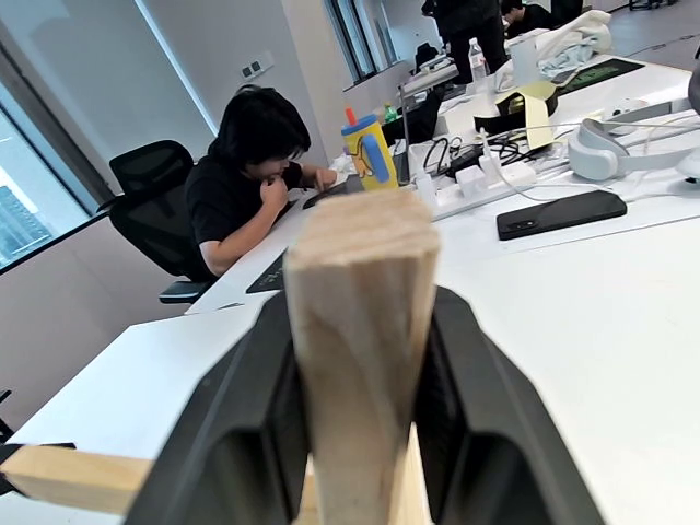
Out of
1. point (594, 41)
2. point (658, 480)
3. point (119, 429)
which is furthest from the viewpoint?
point (594, 41)

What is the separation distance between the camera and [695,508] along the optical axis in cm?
18.5

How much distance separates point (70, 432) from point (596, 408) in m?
0.708

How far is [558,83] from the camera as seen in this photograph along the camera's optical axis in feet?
3.637

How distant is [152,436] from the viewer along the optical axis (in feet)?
1.448

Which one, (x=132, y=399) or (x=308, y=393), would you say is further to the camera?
(x=132, y=399)

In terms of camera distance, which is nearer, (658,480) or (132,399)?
(658,480)

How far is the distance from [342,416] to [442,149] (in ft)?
3.569

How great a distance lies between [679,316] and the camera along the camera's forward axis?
0.288 m

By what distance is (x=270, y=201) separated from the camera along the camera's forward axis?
3.395 feet

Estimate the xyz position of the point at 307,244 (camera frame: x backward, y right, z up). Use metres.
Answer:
(-0.063, -0.009, 0.006)

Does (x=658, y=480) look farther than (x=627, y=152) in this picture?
No

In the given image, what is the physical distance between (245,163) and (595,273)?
96.5cm

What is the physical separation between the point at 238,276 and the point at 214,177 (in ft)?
1.223

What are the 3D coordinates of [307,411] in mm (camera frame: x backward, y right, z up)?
(-69, -10, -28)

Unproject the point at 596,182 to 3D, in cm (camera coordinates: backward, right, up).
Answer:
(-52.6, 37.9, 15.0)

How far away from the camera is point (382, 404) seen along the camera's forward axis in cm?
6.7

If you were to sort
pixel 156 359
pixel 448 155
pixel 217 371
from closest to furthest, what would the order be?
pixel 217 371, pixel 156 359, pixel 448 155

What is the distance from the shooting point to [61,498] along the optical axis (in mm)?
147

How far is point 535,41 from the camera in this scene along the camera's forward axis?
3.739 feet

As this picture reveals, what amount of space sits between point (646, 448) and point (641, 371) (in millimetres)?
67

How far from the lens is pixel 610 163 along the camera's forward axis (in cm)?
49.6

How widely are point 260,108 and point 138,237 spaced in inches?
27.48
